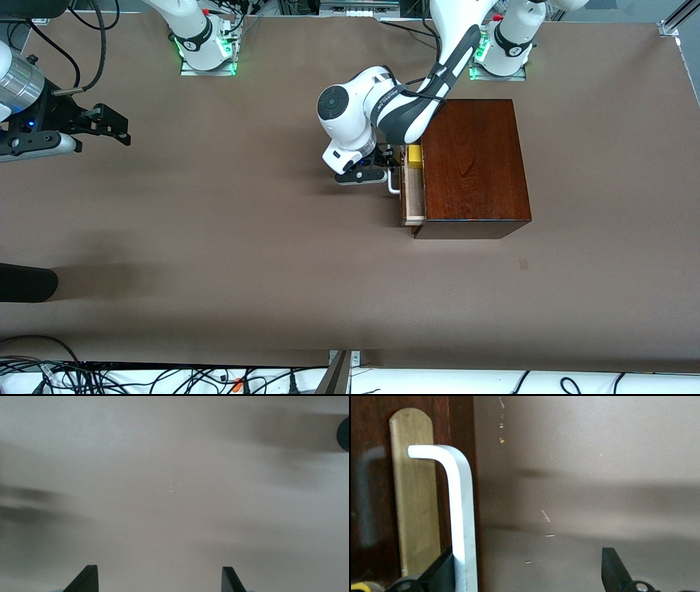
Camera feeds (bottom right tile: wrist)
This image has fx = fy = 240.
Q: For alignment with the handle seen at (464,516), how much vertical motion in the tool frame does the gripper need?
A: I'd say 36mm up.
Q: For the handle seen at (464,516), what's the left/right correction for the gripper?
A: From here, 36mm left.
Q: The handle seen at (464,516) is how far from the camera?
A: 130mm.
